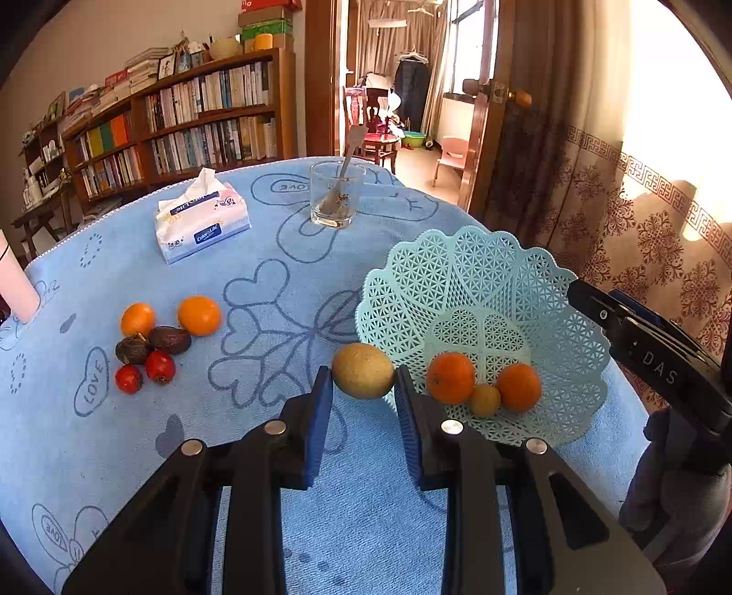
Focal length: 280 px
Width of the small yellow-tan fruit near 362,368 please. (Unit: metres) Something like 0.026 metres.
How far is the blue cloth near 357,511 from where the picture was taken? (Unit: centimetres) The camera is 14.5 centimetres from the blue cloth near 357,511.
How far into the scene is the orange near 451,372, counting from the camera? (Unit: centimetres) Its depth is about 18.3 centimetres.
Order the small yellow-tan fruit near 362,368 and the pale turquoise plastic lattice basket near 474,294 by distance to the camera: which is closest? The nearer one is the small yellow-tan fruit.
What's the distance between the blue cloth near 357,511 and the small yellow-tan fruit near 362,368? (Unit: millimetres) I get 113 millimetres.
